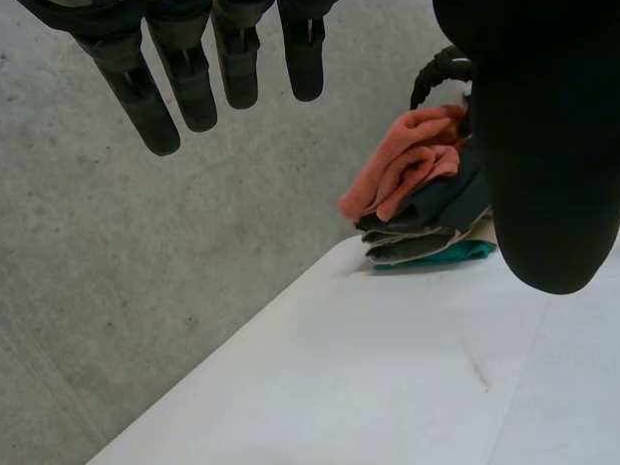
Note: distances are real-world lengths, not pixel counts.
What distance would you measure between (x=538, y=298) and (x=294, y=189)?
0.605 meters

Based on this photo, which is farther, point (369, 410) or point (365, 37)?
point (365, 37)

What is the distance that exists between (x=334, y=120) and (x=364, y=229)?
499 mm

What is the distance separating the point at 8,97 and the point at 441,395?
705mm

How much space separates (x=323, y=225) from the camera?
0.970 m

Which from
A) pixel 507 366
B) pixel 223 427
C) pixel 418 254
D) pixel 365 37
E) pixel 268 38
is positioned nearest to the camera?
pixel 507 366

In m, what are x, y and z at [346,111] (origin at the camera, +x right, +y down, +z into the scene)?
(0.101, -0.338, 1.092)

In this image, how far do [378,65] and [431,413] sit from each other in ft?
3.681

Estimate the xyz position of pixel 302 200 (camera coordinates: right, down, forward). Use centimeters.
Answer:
(-1.8, -7.7, 93.7)

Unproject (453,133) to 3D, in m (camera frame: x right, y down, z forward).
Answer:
(0.201, -0.139, 0.547)

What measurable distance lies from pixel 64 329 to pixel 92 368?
7.4 cm

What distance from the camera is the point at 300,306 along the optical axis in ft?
2.368

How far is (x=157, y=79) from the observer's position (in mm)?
734

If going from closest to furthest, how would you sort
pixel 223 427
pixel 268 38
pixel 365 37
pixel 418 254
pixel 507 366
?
pixel 507 366, pixel 223 427, pixel 418 254, pixel 268 38, pixel 365 37

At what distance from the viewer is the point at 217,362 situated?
2.210ft

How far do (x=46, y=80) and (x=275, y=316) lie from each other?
544 mm

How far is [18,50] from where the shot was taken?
1.964 ft

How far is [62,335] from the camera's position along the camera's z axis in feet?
1.904

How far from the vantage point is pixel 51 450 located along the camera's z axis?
1.807ft

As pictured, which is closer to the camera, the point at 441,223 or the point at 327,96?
the point at 441,223

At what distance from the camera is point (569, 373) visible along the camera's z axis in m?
0.318

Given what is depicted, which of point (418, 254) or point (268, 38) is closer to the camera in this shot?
point (418, 254)

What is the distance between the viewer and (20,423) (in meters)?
0.534
